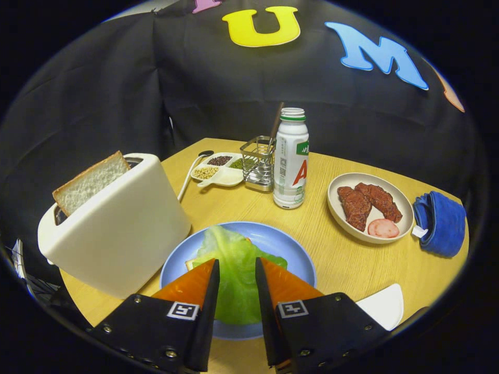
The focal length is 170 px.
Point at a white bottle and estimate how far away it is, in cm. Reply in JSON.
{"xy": [291, 158], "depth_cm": 24.7}
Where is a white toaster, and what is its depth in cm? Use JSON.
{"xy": [119, 234], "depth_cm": 15.9}
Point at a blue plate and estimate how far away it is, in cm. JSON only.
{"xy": [288, 246], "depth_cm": 22.3}
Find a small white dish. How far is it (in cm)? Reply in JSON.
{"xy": [219, 169], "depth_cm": 44.8}
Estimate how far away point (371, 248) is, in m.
0.207
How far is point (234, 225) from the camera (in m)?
0.262
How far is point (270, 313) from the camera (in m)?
0.065
